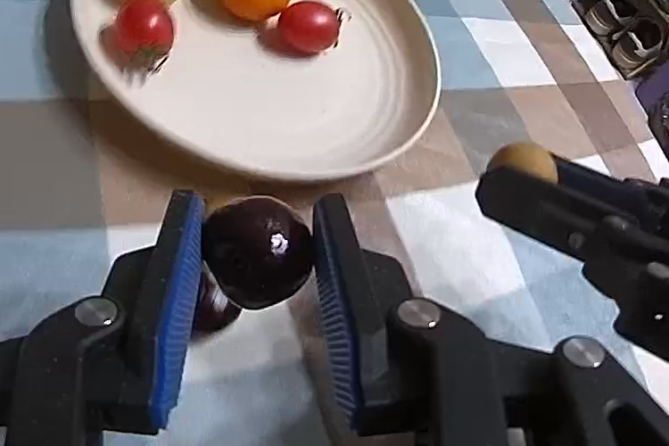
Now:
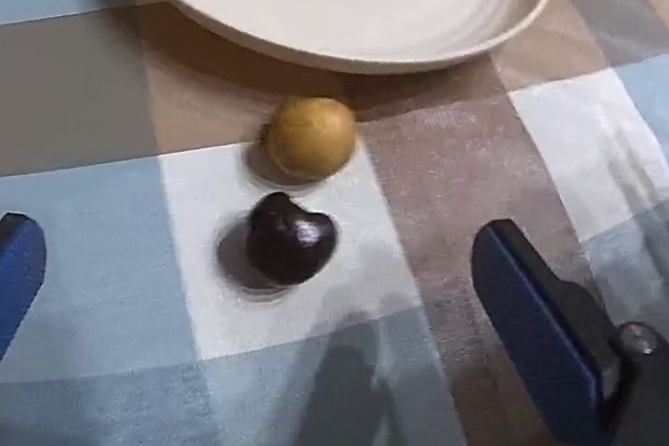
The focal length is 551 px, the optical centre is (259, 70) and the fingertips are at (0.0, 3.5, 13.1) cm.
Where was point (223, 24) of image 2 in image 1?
[161, 127]
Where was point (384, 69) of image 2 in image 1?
[286, 177]
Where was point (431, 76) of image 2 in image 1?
[322, 184]
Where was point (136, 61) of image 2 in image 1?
[89, 147]
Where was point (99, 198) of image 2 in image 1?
[57, 258]
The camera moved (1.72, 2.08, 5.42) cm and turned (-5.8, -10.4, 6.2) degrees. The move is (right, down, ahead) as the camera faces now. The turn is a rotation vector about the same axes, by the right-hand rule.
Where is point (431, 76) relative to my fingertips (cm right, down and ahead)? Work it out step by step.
In image 1: (322, 184)
Lens distortion: too large to triangulate
Depth by eye ≈ 22.1 cm
Right of the camera ≈ 7.1 cm
Down from the camera ≈ 0.3 cm
From the fingertips = (right, down, depth) - fingertips = (7.1, 0.3, 22.1) - (0.0, 3.5, 13.1) = (7.1, -3.2, 9.0) cm
Would closing now pinch that exact spot? no
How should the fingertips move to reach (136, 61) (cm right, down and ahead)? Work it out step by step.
In image 1: (89, 147)
Lens distortion: too large to triangulate
Depth by eye ≈ 21.5 cm
Right of the camera = (x - centre x) * depth / focal length = (136 - 259) * 21.5 / 551 = -4.8 cm
Down from the camera = (y - centre y) * depth / focal length = (61 - 70) * 21.5 / 551 = -0.4 cm
From the fingertips = (right, down, depth) - fingertips = (-4.8, -0.4, 21.5) - (0.0, 3.5, 13.1) = (-4.8, -3.9, 8.4) cm
Would closing now pinch that exact spot? no
